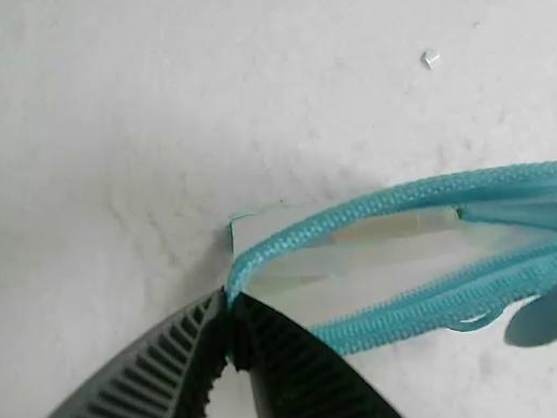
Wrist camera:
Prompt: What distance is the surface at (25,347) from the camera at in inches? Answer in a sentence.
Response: The surface at (25,347) lies at roughly 11.3 inches from the camera.

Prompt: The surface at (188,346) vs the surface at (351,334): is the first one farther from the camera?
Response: nope

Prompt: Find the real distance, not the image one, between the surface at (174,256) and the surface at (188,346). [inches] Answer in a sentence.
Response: The real-world distance between the surface at (174,256) and the surface at (188,346) is approximately 7.7 inches.

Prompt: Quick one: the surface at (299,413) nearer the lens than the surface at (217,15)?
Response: yep

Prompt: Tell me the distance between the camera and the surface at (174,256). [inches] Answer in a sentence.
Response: By my estimate, the surface at (174,256) is 11.8 inches from the camera.

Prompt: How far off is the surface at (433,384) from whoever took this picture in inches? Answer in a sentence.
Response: The camera is separated from the surface at (433,384) by 12.1 inches.

